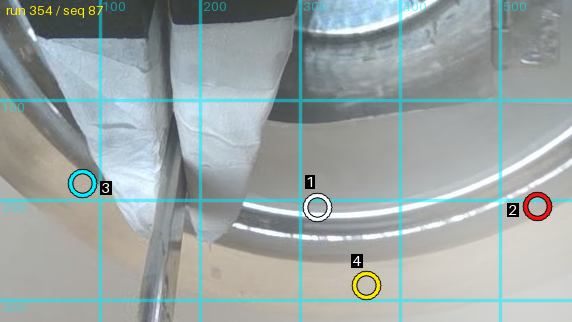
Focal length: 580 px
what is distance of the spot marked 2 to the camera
about 21.0 cm
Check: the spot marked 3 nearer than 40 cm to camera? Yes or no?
yes
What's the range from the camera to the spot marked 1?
about 22.1 cm
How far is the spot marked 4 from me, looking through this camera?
about 23.6 cm
